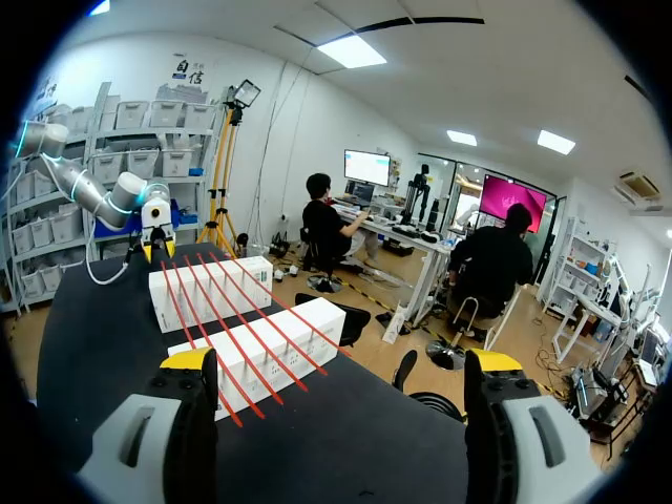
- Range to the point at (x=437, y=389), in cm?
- 120.9 cm.
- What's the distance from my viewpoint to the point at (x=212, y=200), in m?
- 1.626 m.
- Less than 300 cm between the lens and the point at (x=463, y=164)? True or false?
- False.
